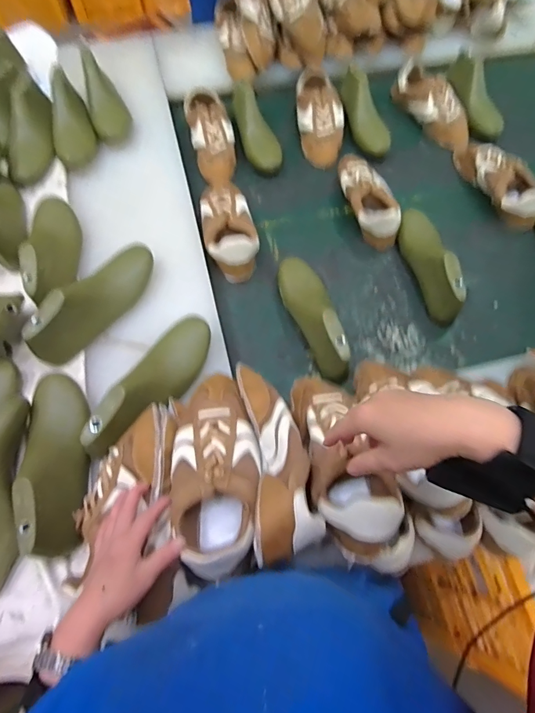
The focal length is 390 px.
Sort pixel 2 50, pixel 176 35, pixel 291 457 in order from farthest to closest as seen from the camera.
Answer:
1. pixel 176 35
2. pixel 2 50
3. pixel 291 457

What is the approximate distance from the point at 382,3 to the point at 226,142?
532 mm

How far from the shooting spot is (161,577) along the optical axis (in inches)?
17.01

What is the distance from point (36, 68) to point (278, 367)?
3.331 ft

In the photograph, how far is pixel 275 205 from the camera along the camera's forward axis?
0.858 meters

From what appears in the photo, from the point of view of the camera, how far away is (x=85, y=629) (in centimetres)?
36.1

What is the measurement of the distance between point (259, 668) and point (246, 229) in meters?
0.680

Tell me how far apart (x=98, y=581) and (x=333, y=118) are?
38.93 inches

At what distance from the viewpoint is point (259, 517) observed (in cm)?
41.0

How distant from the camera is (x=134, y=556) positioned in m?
0.407

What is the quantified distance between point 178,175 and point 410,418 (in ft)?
2.462

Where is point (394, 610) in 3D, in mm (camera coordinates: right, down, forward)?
(148, 296, 454)

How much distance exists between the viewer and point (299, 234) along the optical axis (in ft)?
2.697

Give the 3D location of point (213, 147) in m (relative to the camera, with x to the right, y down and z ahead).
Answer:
(-0.121, -0.465, 0.870)

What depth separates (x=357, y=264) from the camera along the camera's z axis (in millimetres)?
796

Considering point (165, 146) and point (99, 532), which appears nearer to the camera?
point (99, 532)

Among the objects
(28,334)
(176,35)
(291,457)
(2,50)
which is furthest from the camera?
(176,35)

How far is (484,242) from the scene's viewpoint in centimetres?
83.7

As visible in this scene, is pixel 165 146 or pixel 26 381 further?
pixel 165 146

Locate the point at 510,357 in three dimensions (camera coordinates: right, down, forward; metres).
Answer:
(0.422, 0.003, 0.679)

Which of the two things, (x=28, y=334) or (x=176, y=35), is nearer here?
(x=28, y=334)

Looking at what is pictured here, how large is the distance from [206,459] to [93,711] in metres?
0.265

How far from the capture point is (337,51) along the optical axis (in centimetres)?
100.7
